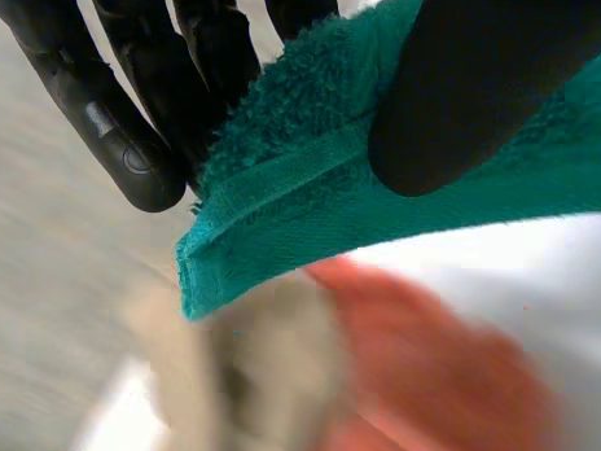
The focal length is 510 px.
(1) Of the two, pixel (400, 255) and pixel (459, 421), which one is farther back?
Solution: pixel (400, 255)
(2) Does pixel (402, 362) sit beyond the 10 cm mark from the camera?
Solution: yes
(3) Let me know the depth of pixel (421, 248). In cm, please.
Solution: roughly 33.3 cm
